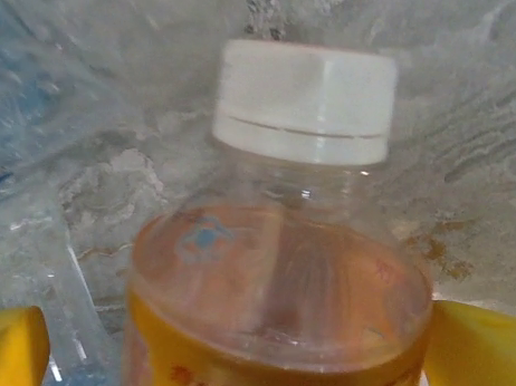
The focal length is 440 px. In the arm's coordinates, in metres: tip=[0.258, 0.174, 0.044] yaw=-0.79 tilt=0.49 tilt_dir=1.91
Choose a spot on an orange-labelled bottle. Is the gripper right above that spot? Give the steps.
Orange-labelled bottle: pixel (278, 272)
Spot straight below the gripper: (234, 326)
Gap right in the picture ≈ 0.013 m
Gap up in the picture ≈ 0.018 m
Picture right, in the arm's axes = (cos(yaw), sin(yaw)) = (cos(-0.79), sin(-0.79)) = (0.704, -0.710)
Picture up, in the arm's axes = (-sin(yaw), cos(yaw)) = (0.710, 0.704)
Move = gap right × picture right + gap up × picture up = 0.013 × (0.704, -0.710) + 0.018 × (0.710, 0.704) = (0.022, 0.003) m
New position = tip + move = (0.258, 0.174) + (0.022, 0.003) = (0.280, 0.177) m
Length of the move = √(0.022² + 0.003²) = 0.022 m
Lined up (within 0.02 m)? 0.022 ≥ 0.02, so no
